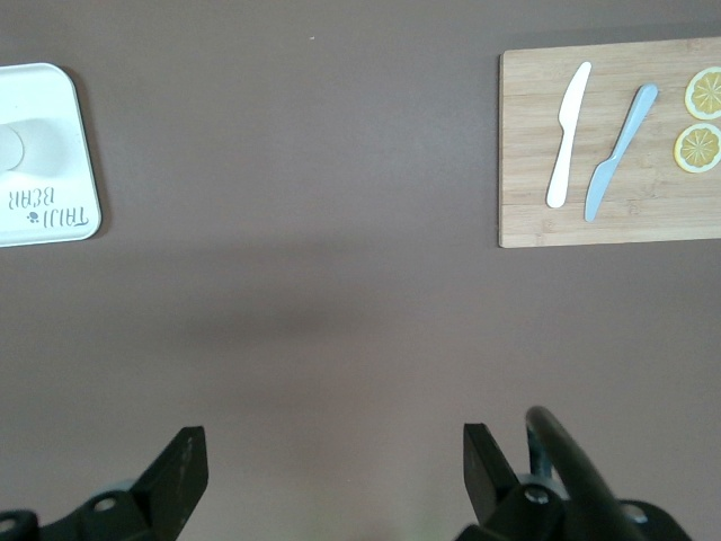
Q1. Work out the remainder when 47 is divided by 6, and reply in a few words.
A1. 5

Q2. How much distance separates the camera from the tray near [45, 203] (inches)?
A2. It's roughly 22.6 inches from the lens.

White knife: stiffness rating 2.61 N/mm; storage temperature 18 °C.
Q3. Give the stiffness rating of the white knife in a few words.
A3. 2.61 N/mm

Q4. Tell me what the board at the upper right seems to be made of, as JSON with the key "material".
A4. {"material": "wood"}

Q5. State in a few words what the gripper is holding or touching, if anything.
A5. Nothing

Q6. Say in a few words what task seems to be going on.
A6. Possibly handling kitchen items on a table

